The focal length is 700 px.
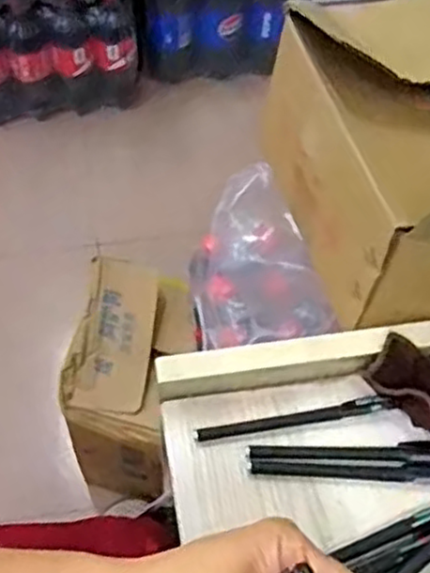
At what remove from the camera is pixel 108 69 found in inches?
53.36

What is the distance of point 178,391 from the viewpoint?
48.4 cm

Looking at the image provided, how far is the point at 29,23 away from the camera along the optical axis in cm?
124.0

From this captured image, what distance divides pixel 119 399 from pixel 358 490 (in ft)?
1.513

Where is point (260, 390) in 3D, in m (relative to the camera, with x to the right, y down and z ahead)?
(0.030, 0.071, 0.496)

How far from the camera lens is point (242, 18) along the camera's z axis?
138.5 cm

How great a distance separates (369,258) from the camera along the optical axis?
0.476m

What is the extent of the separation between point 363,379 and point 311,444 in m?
0.057

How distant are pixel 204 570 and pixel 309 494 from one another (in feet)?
0.530

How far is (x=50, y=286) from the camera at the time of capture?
53.42 inches

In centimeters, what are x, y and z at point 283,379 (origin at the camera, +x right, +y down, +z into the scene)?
(4.5, 6.4, 49.7)

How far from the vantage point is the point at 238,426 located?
478 mm

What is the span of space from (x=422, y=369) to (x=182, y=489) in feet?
0.572

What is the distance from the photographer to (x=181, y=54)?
1420 millimetres

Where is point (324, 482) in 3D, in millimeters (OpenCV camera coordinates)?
(68, 125, 467)

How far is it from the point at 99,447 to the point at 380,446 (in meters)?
0.549

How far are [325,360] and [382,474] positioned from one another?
0.080m

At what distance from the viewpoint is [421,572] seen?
442mm
